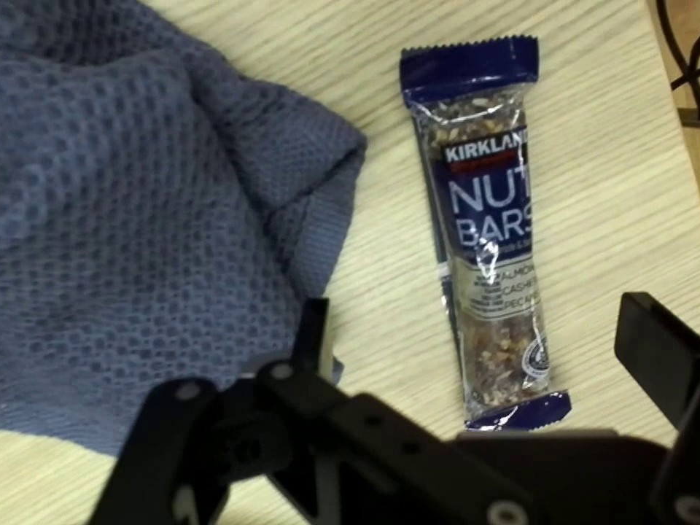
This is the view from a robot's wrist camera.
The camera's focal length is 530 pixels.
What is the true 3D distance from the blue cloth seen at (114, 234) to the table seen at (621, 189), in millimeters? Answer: ~186 mm
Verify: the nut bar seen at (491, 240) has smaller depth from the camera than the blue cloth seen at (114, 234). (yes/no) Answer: No.
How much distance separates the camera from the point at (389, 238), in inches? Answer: Approximately 8.4 in.
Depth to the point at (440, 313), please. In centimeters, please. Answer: That's 22.7 cm.
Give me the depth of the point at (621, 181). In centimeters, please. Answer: 20.9 cm from the camera.
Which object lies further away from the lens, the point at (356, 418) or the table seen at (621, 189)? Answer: The table seen at (621, 189), it's more distant.
